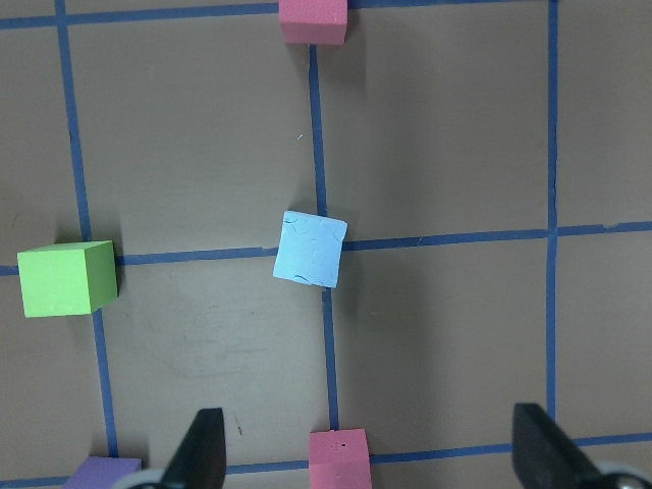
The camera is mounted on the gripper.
| sideways offset of the pale sky-blue foam cube from fingertips | left 32 millimetres |
| end effector advance needed to reach the pale sky-blue foam cube | 273 millimetres |
| Camera frame vertical offset sign from the gripper's centerline for the pale sky-blue foam cube | up |
